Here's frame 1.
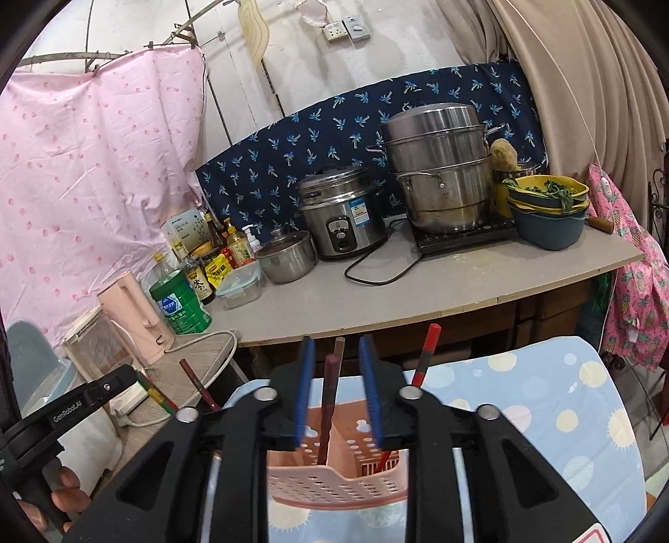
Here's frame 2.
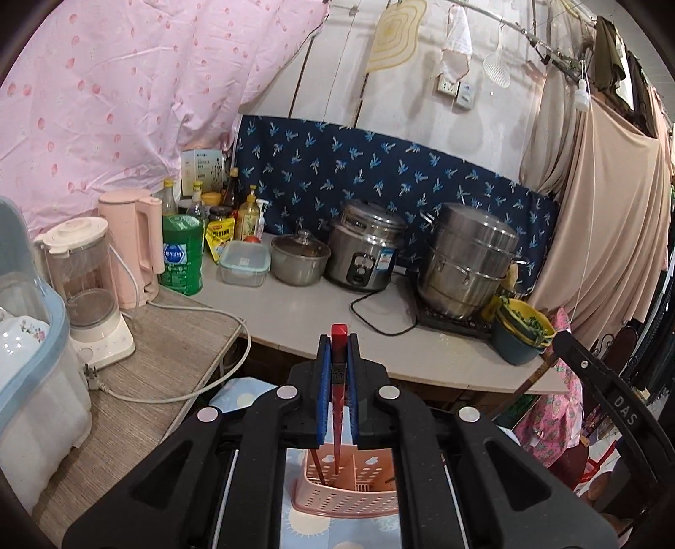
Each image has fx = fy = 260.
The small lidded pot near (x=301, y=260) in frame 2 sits 74.3 centimeters from the camera.
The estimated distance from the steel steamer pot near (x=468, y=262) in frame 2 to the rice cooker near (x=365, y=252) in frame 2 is 30.4 centimeters.
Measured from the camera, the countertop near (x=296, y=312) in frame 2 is 65.9 centimeters away.
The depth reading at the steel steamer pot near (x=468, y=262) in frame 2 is 65.6 centimeters.
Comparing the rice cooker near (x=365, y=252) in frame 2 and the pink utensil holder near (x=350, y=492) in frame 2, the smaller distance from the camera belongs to the pink utensil holder.
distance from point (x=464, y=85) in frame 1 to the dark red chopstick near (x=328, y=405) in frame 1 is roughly 104.3 centimeters
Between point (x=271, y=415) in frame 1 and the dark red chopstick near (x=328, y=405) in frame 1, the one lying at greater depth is the dark red chopstick near (x=328, y=405) in frame 1.
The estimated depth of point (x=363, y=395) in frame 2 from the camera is 7.9 centimeters.
